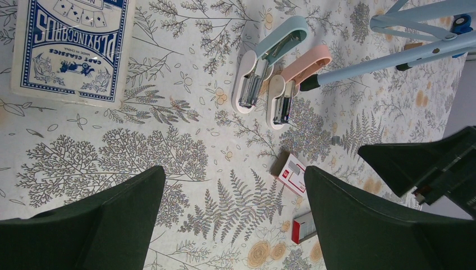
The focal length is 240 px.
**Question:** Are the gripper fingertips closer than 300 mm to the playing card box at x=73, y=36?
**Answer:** yes

